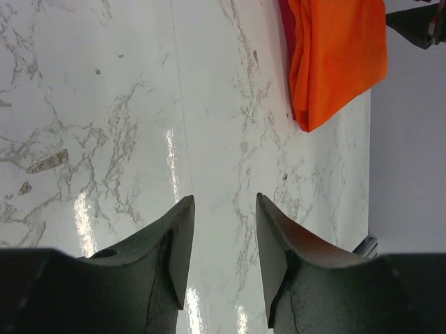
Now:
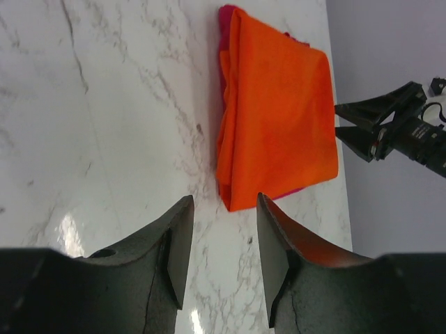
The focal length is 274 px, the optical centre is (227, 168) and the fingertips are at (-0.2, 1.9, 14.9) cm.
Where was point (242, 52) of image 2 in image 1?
out of view
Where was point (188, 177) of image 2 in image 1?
[242, 98]
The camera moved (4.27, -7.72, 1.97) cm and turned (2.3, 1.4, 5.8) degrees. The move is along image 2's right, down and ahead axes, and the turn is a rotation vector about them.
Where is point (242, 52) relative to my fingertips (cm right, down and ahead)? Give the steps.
Same point in image 1: out of view, so can't triangulate
Depth ~ 26.4 cm
Right of the camera = (x - centre x) * depth / focal length = (242 - 227) * 26.4 / 274 = 1.4 cm
Down from the camera = (y - centre y) * depth / focal length = (52 - 168) * 26.4 / 274 = -11.2 cm
Offset = (right, down, depth) - fingertips = (1.4, -11.2, 26.4) - (-0.2, 1.9, 14.9) = (1.6, -13.1, 11.5) cm
Between the fingers? no
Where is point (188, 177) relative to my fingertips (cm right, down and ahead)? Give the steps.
Same point in image 1: (242, 98)
Lens distortion: small
Without the rotation = (242, 98) rotated by (-2.3, -1.4, -5.8) degrees = (229, 109)
Shift in y = 109 - 177 = -68 px
Pixels from centre = 109 - 168 = -59 px
Depth = (focal length * move down - pixels from centre * move ahead) / shift = (274 * (-7.72) - (-59) * 1.97) / (-68) = (-2115.28 - (-116.23)) / (-68) = -1999.05 / (-68) = 29.4 cm
Right of the camera = (x - centre x) * depth / focal length = (188 - 227) * 29.4 / 274 = -4.2 cm
Down from the camera = (y - centre y) * depth / focal length = (177 - 168) * 29.4 / 274 = 1.0 cm
Offset = (right, down, depth) - fingertips = (-4.2, 1.0, 29.4) - (-0.2, 1.9, 14.9) = (-4.0, -0.9, 14.5) cm
Between the fingers? no
